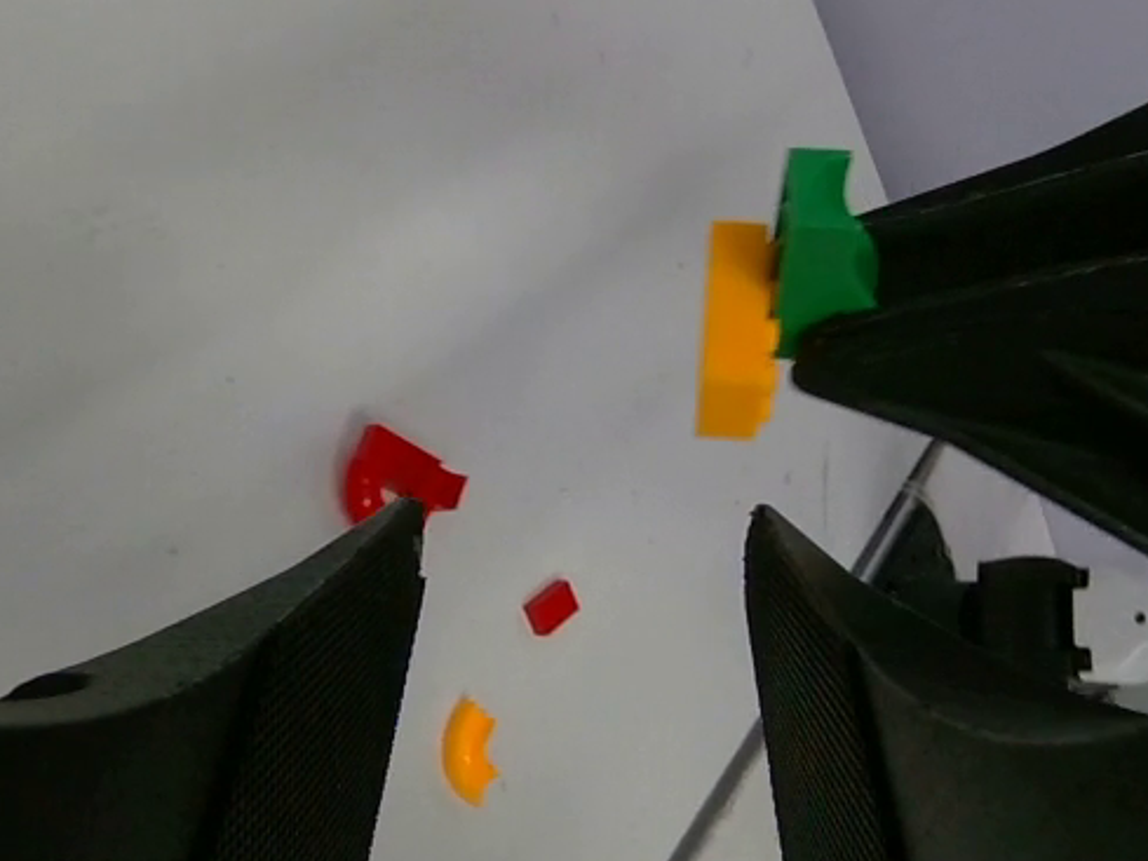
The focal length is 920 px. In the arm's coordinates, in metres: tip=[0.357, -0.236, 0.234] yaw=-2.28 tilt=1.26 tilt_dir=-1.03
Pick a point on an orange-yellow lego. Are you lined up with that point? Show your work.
Orange-yellow lego: pixel (743, 334)
Where the gripper would land if lowered straight down: (125, 571)
Error right in the picture ≈ 0.003 m
Error up in the picture ≈ 0.025 m
Picture right, in the arm's axes = (cos(yaw), sin(yaw)) = (cos(-2.28), sin(-2.28)) = (-0.651, -0.759)
Picture up, in the arm's axes = (-sin(yaw), cos(yaw)) = (0.759, -0.651)
Move = error right · picture right + error up · picture up = 0.003 · (-0.651, -0.759) + 0.025 · (0.759, -0.651) = (0.017, -0.019) m
Target = tip + move = (0.357, -0.236) + (0.017, -0.019) = (0.374, -0.255) m
Length of the move = √(0.017² + (-0.019)²) = 0.025 m
Lined up (within 0.02 m)? 0.025 ≥ 0.02, so no
